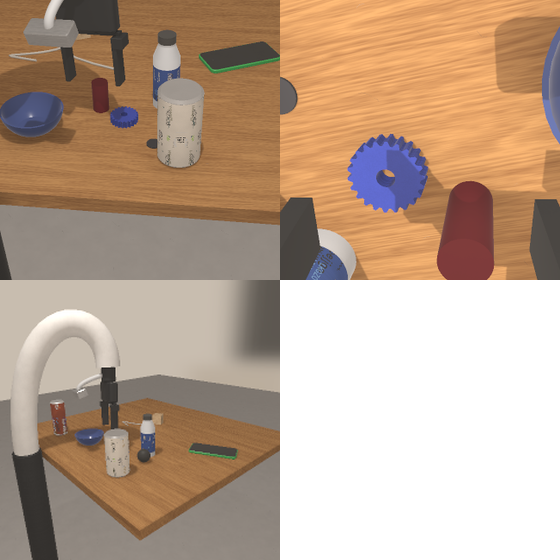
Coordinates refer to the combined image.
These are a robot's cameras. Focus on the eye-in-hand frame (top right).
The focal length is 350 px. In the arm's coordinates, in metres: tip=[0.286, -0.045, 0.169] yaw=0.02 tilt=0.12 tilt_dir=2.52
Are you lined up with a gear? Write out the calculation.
Gear: at (382, 184)
Where the gripper would land: (449, 135)
Offset right in the picture ≈ -0.040 m
Offset up in the picture ≈ -0.029 m
Picture right, in the arm's axes = (cos(yaw), sin(yaw)) = (cos(0.02), sin(0.02)) = (1.000, 0.020)
Picture up, in the arm's axes = (-sin(yaw), cos(yaw)) = (-0.020, 1.000)
Move = offset right · picture right + offset up · picture up = -0.040 · (1.000, 0.020) + (-0.029) · (-0.020, 1.000) = (-0.039, -0.030) m
Goal = tip + move = (0.286, -0.045) + (-0.039, -0.030) = (0.247, -0.075) m
Distance to move = √((-0.039)² + (-0.030)²) = 0.049 m
Lined up (within 0.02 m)? 0.049 ≥ 0.02, so no
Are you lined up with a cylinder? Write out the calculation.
Cylinder: at (467, 235)
Where the gripper would land: (449, 135)
Offset right in the picture ≈ 0.013 m
Offset up in the picture ≈ -0.029 m
Picture right, in the arm's axes = (cos(yaw), sin(yaw)) = (cos(0.02), sin(0.02)) = (1.000, 0.020)
Picture up, in the arm's axes = (-sin(yaw), cos(yaw)) = (-0.020, 1.000)
Move = offset right · picture right + offset up · picture up = 0.013 · (1.000, 0.020) + (-0.029) · (-0.020, 1.000) = (0.014, -0.029) m
Goal = tip + move = (0.286, -0.045) + (0.014, -0.029) = (0.300, -0.074) m
Distance to move = √(0.014² + (-0.029)²) = 0.032 m
Lined up (within 0.02 m)? 0.032 ≥ 0.02, so no
